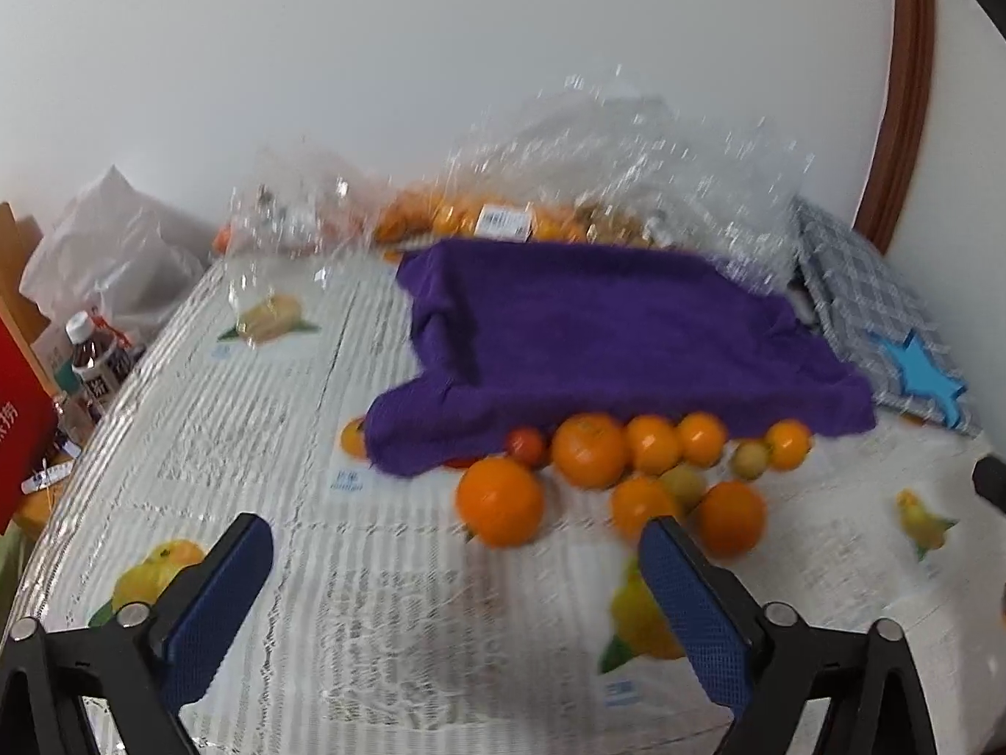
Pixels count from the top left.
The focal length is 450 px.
how far away is the purple towel from the camera in this shot
No need to be exact. Don't use digits. Thirty-four centimetres
Would you mind estimating how wide the orange at x=498, y=496 is? No need to be exact. Don't use digits. Four centimetres
Which one is more in the foreground, the bottle at x=101, y=363 or the small dark reddish fruit at x=526, y=446? The small dark reddish fruit
From the camera, how far is the orange at x=498, y=496? No need to be exact. Don't use digits. Nineteen centimetres
